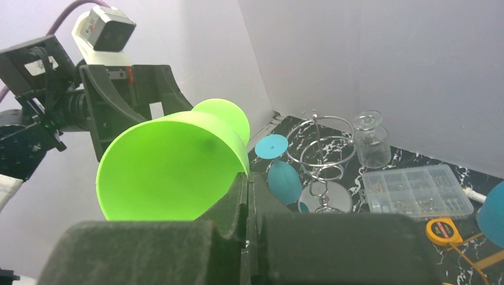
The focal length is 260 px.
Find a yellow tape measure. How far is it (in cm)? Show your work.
Position in the image: (441, 231)
Edges: (440, 218), (446, 245)
Size in the image = sqrt((446 - 440)**2 + (245 - 218)**2) = 28 px
Real size ~ 5.8 cm
Depth = focal length * real size / size in the image = 260 * 5.8 / 28 = 53.9 cm
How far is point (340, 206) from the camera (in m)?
0.665
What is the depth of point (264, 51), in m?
0.913
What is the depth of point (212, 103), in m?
0.304
